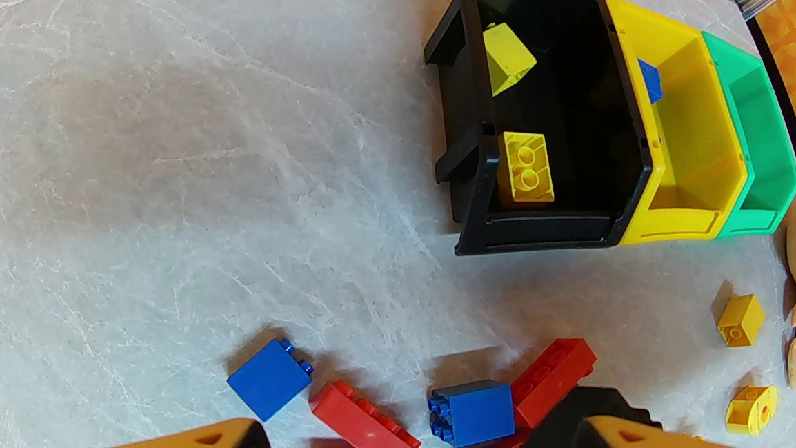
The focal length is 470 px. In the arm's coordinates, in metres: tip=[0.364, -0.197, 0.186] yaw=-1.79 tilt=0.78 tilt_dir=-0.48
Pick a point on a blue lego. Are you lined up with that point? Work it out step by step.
Blue lego: pixel (272, 376)
Going straight down, the gripper lands at: (313, 370)
Offset right in the image ≈ -0.024 m
Offset up in the image ≈ -0.004 m
Image right, in the arm's axes = (cos(yaw), sin(yaw)) = (cos(-1.79), sin(-1.79)) = (-0.217, -0.976)
Image up, in the arm's axes = (-sin(yaw), cos(yaw)) = (0.976, -0.217)
Move = offset right · image right + offset up · image up = -0.024 · (-0.217, -0.976) + (-0.004) · (0.976, -0.217) = (0.001, 0.024) m
New position = tip + move = (0.364, -0.197) + (0.001, 0.024) = (0.365, -0.173) m
Length of the move = √(0.001² + 0.024²) = 0.024 m
Lined up (within 0.02 m)? 0.024 ≥ 0.02, so no
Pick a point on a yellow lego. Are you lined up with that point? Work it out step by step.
Yellow lego: pixel (741, 319)
Going straight down, the gripper lands at: (313, 370)
Offset right in the image ≈ 0.355 m
Offset up in the image ≈ 0.008 m
Image right, in the arm's axes = (cos(yaw), sin(yaw)) = (cos(-1.79), sin(-1.79)) = (-0.217, -0.976)
Image up, in the arm's axes = (-sin(yaw), cos(yaw)) = (0.976, -0.217)
Move = offset right · image right + offset up · image up = 0.355 · (-0.217, -0.976) + 0.008 · (0.976, -0.217) = (-0.069, -0.348) m
New position = tip + move = (0.364, -0.197) + (-0.069, -0.348) = (0.295, -0.545) m
Length of the move = √((-0.069)² + (-0.348)²) = 0.355 m
Lined up (within 0.02 m)? 0.355 ≥ 0.02, so no
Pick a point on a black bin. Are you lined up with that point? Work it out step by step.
Black bin: pixel (575, 99)
Going straight down, the gripper lands at: (313, 370)
Offset right in the image ≈ 0.181 m
Offset up in the image ≈ 0.185 m
Image right, in the arm's axes = (cos(yaw), sin(yaw)) = (cos(-1.79), sin(-1.79)) = (-0.217, -0.976)
Image up, in the arm's axes = (-sin(yaw), cos(yaw)) = (0.976, -0.217)
Move = offset right · image right + offset up · image up = 0.181 · (-0.217, -0.976) + 0.185 · (0.976, -0.217) = (0.141, -0.217) m
New position = tip + move = (0.364, -0.197) + (0.141, -0.217) = (0.505, -0.414) m
Length of the move = √(0.141² + (-0.217)²) = 0.259 m
Lined up (within 0.02 m)? 0.259 ≥ 0.02, so no
